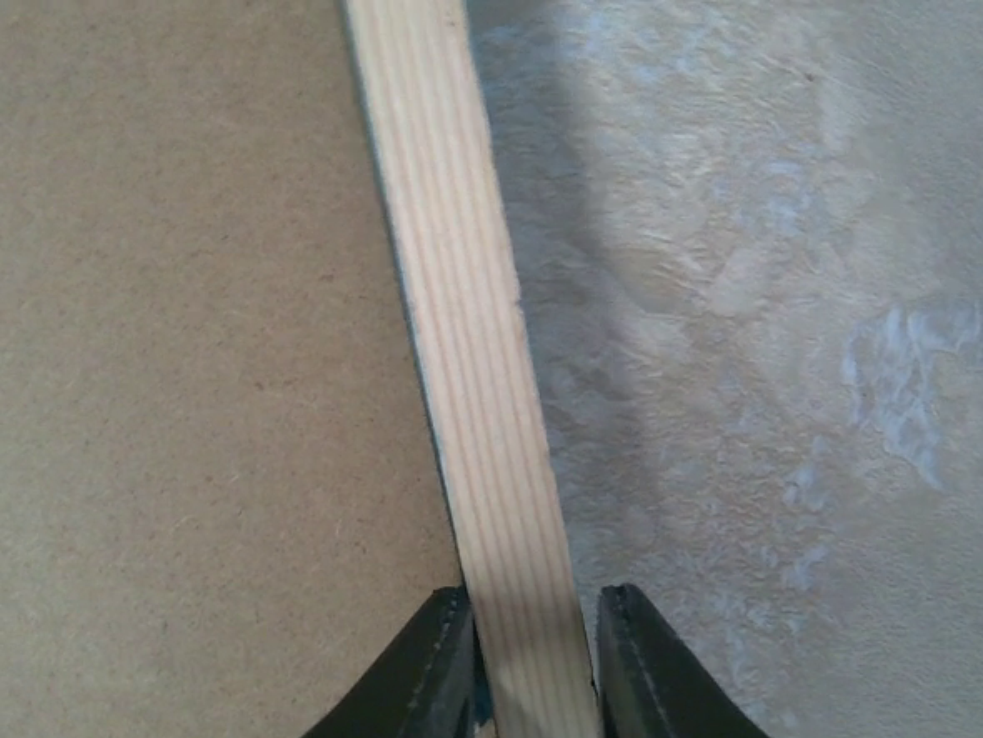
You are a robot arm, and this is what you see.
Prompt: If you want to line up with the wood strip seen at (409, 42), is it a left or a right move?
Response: Left

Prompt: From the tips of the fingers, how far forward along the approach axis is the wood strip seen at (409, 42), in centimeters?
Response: 2.4 cm

